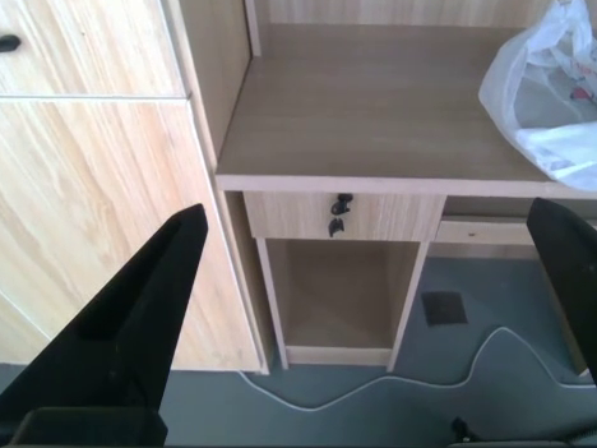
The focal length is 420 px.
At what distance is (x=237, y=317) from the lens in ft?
2.684

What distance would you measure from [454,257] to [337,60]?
750 mm

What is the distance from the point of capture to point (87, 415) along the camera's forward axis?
2.74 inches

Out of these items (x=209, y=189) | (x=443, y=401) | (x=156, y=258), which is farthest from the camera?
(x=443, y=401)

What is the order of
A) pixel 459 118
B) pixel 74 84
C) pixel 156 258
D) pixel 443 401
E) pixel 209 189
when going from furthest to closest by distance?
pixel 443 401 → pixel 459 118 → pixel 209 189 → pixel 74 84 → pixel 156 258

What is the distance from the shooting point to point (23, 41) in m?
0.442

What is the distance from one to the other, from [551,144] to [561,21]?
0.277m

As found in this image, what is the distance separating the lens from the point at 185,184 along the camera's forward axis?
1.874ft

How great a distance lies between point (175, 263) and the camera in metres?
0.112

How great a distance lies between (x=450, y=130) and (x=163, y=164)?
1.324 ft

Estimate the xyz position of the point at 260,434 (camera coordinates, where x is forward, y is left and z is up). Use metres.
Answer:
(0.972, 0.087, -0.490)

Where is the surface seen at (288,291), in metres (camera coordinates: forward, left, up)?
(1.023, 0.023, -0.166)

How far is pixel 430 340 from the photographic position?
109.0 cm

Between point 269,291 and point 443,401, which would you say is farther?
point 443,401

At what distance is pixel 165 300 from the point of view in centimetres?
10.6

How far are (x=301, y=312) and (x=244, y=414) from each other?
27.5 cm

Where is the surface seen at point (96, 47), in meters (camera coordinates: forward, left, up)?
(0.443, 0.205, 0.179)

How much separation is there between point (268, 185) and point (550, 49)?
0.535 m

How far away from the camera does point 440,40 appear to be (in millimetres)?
785

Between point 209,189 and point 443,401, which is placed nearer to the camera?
point 209,189

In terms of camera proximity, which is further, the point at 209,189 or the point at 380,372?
the point at 380,372

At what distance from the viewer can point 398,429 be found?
962 millimetres

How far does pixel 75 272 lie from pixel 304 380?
58.9cm
